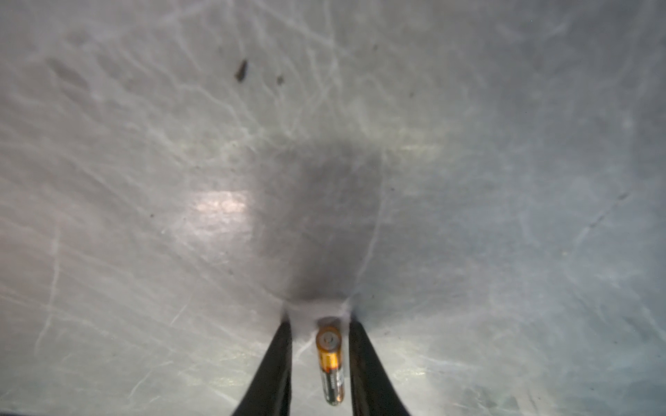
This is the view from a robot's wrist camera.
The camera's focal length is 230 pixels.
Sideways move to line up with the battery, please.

0.3 cm right

